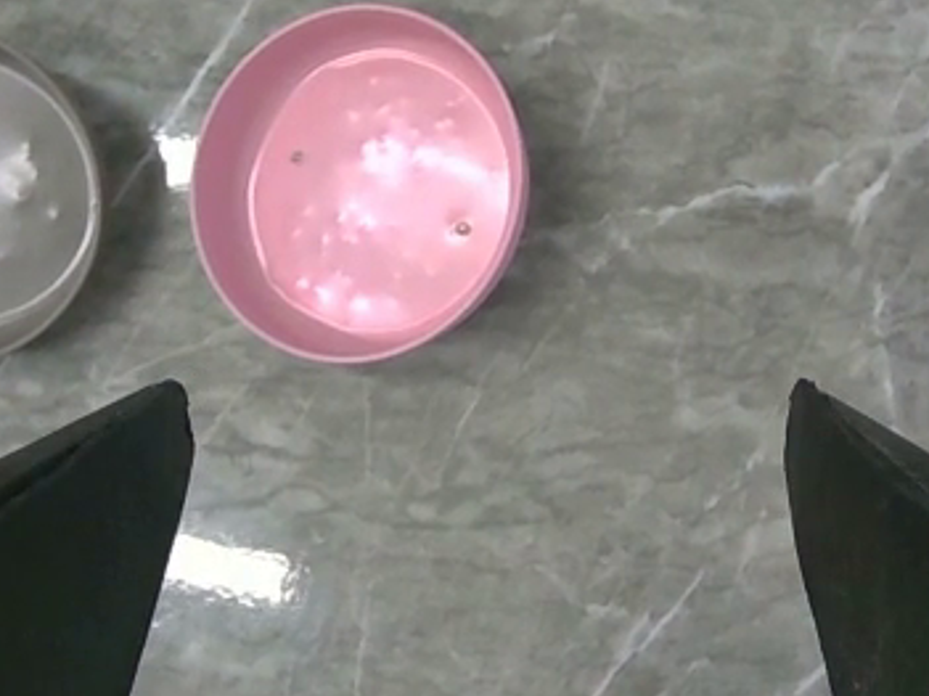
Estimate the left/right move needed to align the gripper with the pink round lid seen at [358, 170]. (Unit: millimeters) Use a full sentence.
Measured sideways from the fingers, the position of the pink round lid seen at [358, 170] is 49 mm to the left.
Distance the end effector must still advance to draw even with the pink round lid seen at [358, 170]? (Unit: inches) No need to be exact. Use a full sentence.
To be level with the pink round lid seen at [358, 170], the gripper must still advance 7 in.
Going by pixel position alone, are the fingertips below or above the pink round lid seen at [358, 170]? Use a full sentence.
In the 2D image, the fingertips are below the pink round lid seen at [358, 170].
